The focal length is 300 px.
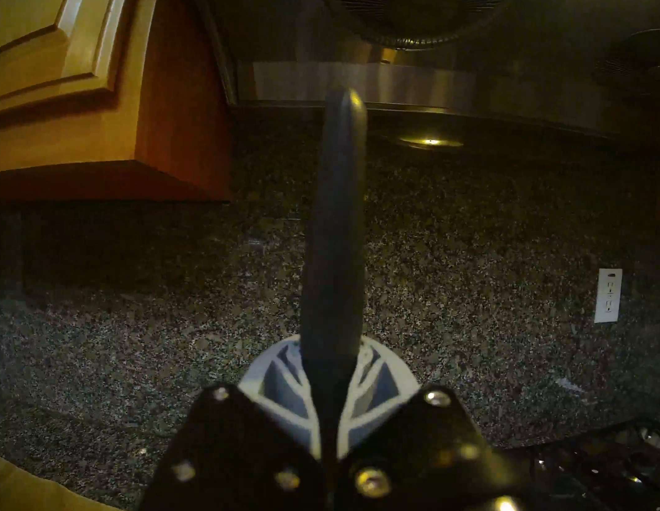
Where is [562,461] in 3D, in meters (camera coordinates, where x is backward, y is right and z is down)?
(-0.442, 0.417, 0.369)

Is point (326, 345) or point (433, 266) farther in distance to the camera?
point (433, 266)

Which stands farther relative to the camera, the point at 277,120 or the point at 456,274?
the point at 456,274

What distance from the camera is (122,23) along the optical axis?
8.52 inches

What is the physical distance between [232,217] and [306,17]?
32.2cm

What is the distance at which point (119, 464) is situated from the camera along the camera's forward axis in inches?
17.19

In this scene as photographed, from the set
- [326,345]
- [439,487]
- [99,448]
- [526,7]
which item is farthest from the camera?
[99,448]

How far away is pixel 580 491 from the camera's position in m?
0.35

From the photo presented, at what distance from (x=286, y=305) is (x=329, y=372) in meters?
0.44

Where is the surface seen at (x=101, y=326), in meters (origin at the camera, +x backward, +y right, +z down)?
(-0.522, -0.433, 0.135)

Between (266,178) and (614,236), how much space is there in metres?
0.71

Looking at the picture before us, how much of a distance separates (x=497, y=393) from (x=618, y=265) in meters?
0.37

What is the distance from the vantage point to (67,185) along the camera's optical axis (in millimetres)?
344

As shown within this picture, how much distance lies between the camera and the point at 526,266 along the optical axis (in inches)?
21.00

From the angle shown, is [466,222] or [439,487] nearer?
[439,487]

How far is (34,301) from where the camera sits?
1.692 ft

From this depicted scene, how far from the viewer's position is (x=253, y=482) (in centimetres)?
5.4

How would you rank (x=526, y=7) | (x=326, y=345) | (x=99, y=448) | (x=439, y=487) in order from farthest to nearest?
1. (x=99, y=448)
2. (x=526, y=7)
3. (x=326, y=345)
4. (x=439, y=487)

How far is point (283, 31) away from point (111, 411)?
28.89 inches

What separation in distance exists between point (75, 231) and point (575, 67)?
0.90 metres

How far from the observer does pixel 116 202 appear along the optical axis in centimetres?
51.1

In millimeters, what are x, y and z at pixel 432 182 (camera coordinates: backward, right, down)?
(-521, 181, -128)

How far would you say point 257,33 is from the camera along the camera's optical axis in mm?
368
